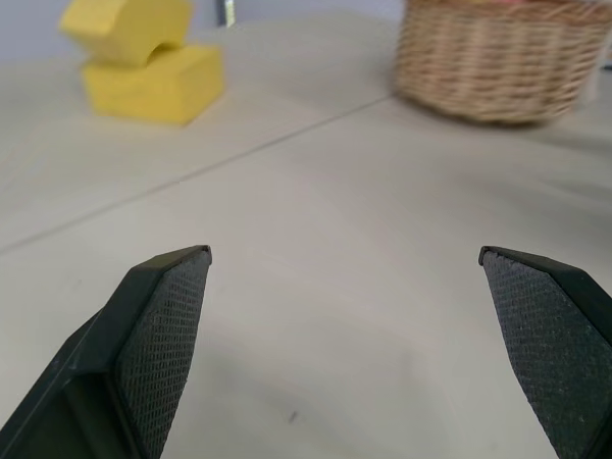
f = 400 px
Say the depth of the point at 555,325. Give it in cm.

around 7.3 cm

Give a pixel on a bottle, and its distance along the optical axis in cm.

can't see any bottle

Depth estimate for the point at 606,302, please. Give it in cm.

around 6.8 cm

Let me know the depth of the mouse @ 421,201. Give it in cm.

mouse not visible

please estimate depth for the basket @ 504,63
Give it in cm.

around 35.0 cm

